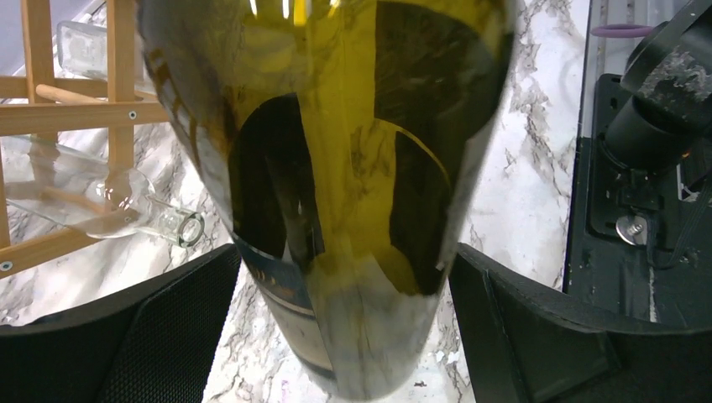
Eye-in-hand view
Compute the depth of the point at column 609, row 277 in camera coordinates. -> 11.8 inches.
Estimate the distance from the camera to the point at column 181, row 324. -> The depth is 3.9 inches.
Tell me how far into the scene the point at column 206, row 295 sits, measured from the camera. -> 4.6 inches, roughly.
